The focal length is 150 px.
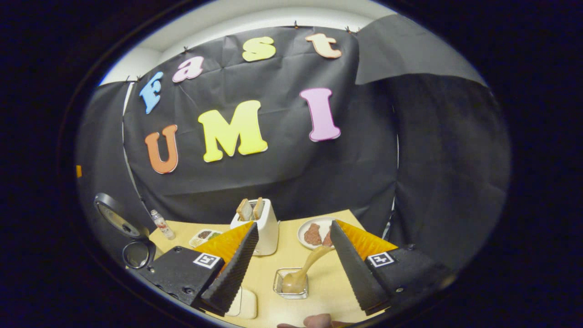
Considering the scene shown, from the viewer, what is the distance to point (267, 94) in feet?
2.274

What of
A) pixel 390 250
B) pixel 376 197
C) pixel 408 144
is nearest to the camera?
pixel 390 250

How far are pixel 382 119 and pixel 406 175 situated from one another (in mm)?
402

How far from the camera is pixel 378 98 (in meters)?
0.687

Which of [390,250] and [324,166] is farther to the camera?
[324,166]

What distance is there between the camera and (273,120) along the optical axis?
71.6cm

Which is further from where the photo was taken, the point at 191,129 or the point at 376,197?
the point at 376,197

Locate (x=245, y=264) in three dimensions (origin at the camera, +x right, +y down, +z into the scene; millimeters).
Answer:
(-37, 89, 88)

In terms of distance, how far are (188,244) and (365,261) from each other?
771 mm

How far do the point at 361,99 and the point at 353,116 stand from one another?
0.143 metres

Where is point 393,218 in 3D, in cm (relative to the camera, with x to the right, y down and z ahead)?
(71.2, 41.5, 78.6)

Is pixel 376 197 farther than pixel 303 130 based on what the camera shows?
Yes

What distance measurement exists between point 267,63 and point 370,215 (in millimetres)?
1278

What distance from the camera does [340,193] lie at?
796 millimetres

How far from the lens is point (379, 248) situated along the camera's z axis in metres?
0.078

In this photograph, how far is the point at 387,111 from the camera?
0.698 m

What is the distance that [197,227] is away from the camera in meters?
0.628

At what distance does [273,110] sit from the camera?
27.91 inches

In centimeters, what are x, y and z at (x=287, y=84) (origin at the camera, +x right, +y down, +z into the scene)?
(-2.6, -50.8, 68.8)

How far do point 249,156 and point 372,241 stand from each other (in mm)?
716

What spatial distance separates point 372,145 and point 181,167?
112.2 cm

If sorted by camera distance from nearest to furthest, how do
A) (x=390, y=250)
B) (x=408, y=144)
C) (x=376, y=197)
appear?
1. (x=390, y=250)
2. (x=408, y=144)
3. (x=376, y=197)

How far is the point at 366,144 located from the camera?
746 millimetres
